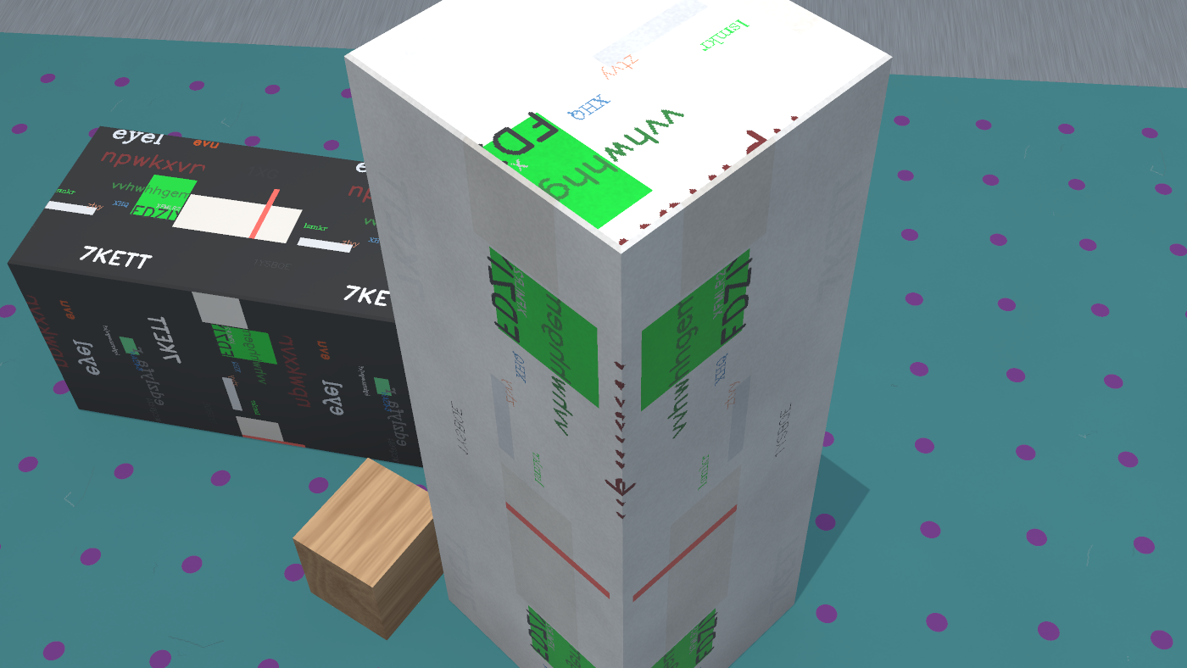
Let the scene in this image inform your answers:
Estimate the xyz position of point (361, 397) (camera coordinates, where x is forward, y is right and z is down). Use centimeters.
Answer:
(43.3, -7.3, 2.0)

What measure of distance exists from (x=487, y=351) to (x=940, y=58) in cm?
156.1

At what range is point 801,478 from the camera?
1.185 feet

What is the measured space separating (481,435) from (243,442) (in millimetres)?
167

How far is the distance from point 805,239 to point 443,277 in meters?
0.076

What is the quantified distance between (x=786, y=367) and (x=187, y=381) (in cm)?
22.1

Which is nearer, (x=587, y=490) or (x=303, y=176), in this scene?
(x=587, y=490)

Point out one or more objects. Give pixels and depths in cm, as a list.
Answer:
- block [372,548]: 40.1 cm

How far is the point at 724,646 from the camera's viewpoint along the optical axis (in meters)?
0.393

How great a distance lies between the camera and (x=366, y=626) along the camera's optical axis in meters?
0.418

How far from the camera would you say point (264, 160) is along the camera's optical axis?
0.447 m

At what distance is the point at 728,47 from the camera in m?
0.266

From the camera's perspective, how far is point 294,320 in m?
0.411

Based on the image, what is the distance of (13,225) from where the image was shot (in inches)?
21.10

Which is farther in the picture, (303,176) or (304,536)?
(303,176)

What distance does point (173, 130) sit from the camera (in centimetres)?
57.0

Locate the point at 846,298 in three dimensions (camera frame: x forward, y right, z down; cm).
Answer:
(31.5, 5.8, -0.8)

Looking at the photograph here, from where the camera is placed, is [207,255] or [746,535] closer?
[746,535]
